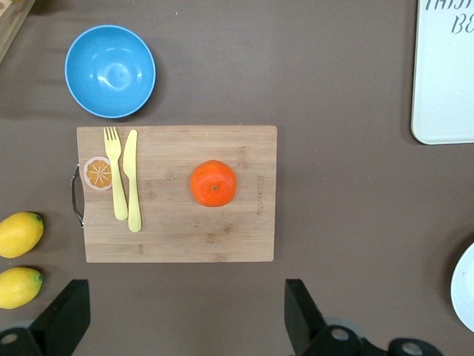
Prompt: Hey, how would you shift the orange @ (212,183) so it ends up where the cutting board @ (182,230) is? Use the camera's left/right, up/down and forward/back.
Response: left: 5 centimeters / down: 9 centimeters / forward: 7 centimeters

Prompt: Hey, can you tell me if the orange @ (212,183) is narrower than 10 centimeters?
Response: yes

